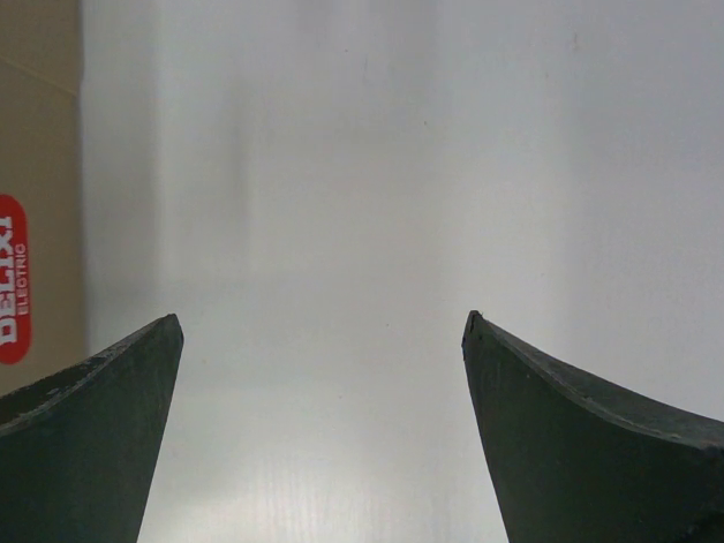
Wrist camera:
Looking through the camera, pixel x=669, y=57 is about 253mm away.
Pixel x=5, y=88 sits 217mm from the camera.
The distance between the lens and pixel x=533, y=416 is 102mm.
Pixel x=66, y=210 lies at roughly 265mm from the camera.
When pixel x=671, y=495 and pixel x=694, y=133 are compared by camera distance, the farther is pixel x=694, y=133.
